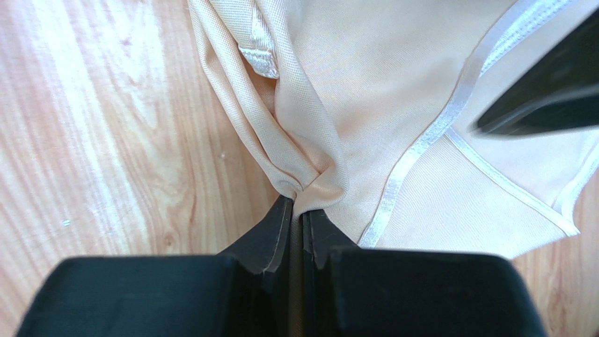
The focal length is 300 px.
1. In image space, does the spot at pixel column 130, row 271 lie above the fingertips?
No
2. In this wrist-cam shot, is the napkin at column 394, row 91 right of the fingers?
Yes
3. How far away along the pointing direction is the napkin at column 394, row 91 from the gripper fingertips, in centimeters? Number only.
5.7
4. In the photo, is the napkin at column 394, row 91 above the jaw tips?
Yes
